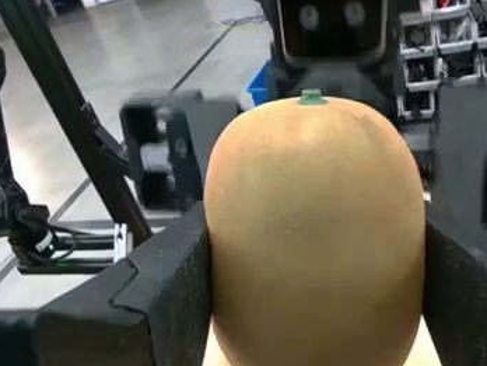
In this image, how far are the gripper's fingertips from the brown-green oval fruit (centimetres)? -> ~2.8 centimetres
